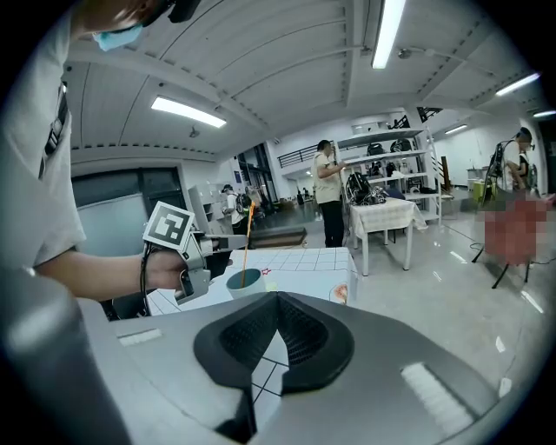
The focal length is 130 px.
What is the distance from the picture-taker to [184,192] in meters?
2.798

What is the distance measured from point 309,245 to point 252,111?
2951mm

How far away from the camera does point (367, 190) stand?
4.530 ft

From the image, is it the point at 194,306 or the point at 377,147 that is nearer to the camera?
the point at 194,306

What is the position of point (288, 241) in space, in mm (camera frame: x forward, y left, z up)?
(2912, -235, -350)

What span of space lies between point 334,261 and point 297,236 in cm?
258.9

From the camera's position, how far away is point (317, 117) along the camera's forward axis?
2.430 m

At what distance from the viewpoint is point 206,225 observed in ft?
9.196

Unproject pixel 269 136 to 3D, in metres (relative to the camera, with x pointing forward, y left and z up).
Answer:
(2.895, 0.213, 2.200)

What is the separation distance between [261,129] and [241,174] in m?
2.262

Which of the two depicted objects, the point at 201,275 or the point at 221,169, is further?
the point at 221,169

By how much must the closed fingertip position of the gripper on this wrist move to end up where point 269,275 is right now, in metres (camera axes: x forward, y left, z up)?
(0.366, 0.025, -0.135)

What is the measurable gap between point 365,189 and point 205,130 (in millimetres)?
3130

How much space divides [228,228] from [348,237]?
2860 mm

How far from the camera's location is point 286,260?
0.561 metres

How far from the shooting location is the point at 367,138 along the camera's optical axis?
1.918 meters

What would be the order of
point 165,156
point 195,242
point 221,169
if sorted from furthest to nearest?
point 221,169 > point 165,156 > point 195,242

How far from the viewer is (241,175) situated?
485.6 centimetres

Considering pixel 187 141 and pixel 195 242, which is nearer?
pixel 195 242

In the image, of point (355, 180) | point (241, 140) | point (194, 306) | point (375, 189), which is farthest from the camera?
point (241, 140)

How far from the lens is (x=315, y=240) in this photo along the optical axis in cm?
277.4

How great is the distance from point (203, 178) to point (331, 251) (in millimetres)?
3765

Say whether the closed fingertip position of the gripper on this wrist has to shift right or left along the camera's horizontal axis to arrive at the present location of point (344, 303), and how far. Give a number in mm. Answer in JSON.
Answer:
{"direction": "right", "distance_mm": 166}

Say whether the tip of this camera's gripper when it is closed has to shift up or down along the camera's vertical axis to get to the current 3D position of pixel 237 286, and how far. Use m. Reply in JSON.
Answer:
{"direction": "down", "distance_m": 0.088}

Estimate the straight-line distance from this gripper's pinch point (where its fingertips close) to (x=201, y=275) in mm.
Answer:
158

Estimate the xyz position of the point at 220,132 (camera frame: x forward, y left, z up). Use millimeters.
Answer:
(2461, 1310, 2100)

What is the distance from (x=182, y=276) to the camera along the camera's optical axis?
0.185 metres
